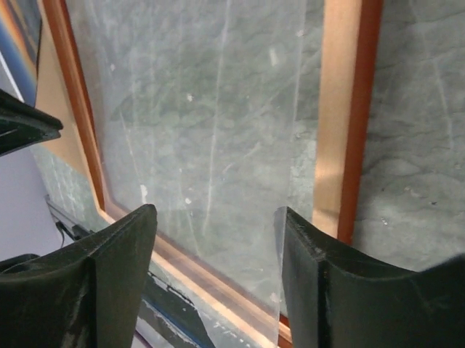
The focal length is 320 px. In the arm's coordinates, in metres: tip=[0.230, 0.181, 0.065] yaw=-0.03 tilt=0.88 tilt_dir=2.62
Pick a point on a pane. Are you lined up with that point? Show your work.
Pane: pixel (191, 61)
Going straight down, the gripper lands at: (288, 173)
Error right in the image ≈ -0.084 m
Error up in the image ≈ 0.053 m
Image right, in the arm's axes = (cos(yaw), sin(yaw)) = (cos(-0.03), sin(-0.03)) = (1.000, -0.030)
Image up, in the arm's axes = (-sin(yaw), cos(yaw)) = (0.030, 1.000)
Move = error right × image right + error up × image up = -0.084 × (1.000, -0.030) + 0.053 × (0.030, 1.000) = (-0.082, 0.056) m
Target = tip + move = (0.230, 0.181) + (-0.082, 0.056) = (0.148, 0.237) m
Length of the move = √((-0.082)² + 0.056²) = 0.099 m
Lined up (within 0.02 m)? 0.099 ≥ 0.02, so no
